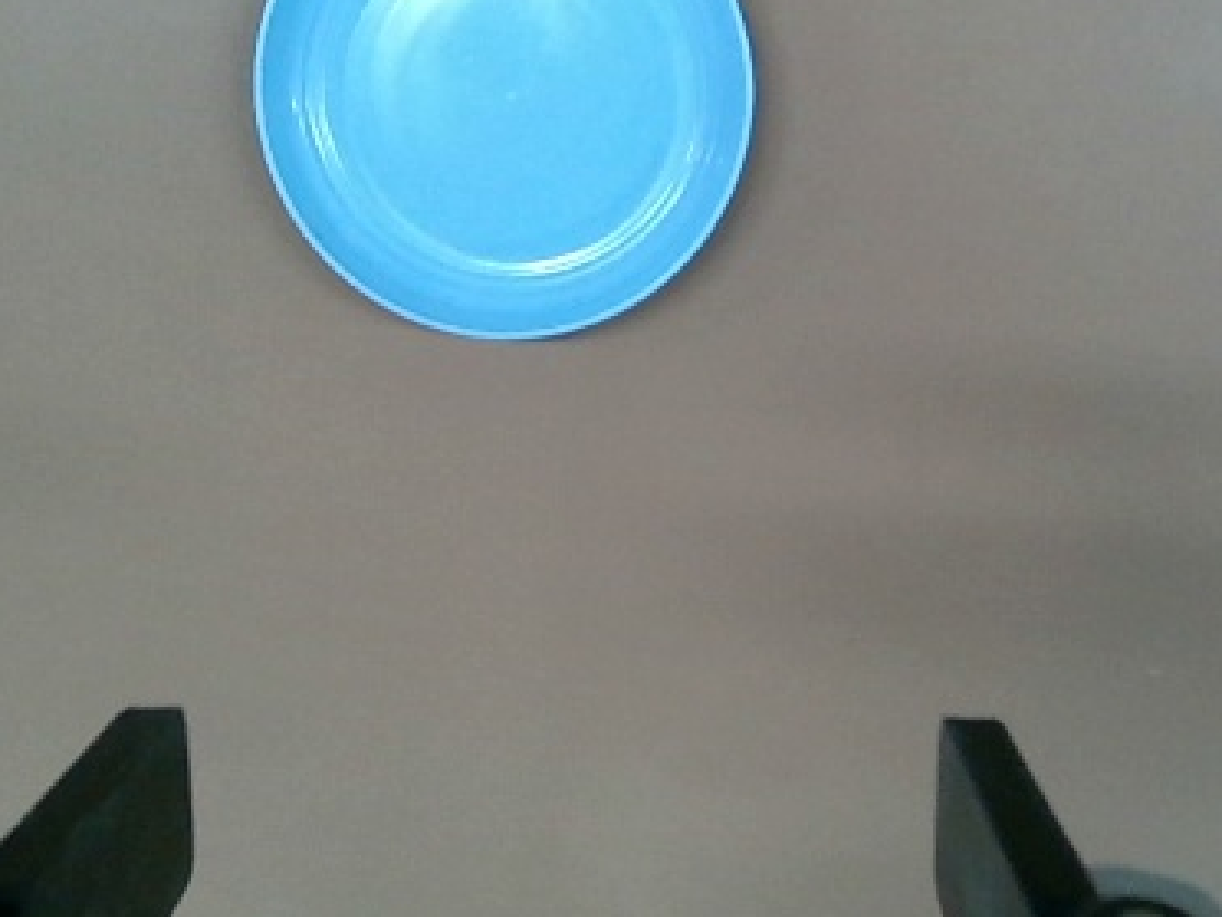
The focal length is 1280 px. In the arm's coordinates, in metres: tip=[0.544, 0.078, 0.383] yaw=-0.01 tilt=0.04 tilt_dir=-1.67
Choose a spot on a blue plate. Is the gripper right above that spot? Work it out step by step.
Blue plate: at (500, 44)
Where the gripper would land: (626, 283)
Error right in the image ≈ -0.051 m
Error up in the image ≈ 0.098 m
Image right, in the arm's axes = (cos(yaw), sin(yaw)) = (cos(-0.01), sin(-0.01)) = (1.000, -0.010)
Image up, in the arm's axes = (-sin(yaw), cos(yaw)) = (0.010, 1.000)
Move = error right × image right + error up × image up = -0.051 × (1.000, -0.010) + 0.098 × (0.010, 1.000) = (-0.050, 0.099) m
New position = tip + move = (0.544, 0.078) + (-0.050, 0.099) = (0.494, 0.177) m
Distance to move = √((-0.050)² + 0.099²) = 0.111 m
Lined up (within 0.02 m)? 0.111 ≥ 0.02, so no
